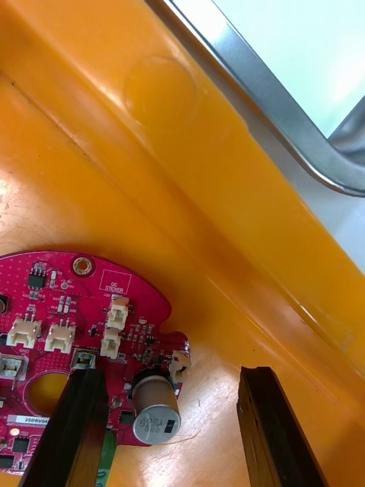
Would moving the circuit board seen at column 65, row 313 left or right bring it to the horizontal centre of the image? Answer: right
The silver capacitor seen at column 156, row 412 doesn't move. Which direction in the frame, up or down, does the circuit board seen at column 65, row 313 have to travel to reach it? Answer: down
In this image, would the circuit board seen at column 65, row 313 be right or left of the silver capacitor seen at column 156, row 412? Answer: left
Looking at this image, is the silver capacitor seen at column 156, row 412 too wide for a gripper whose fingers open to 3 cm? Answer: no
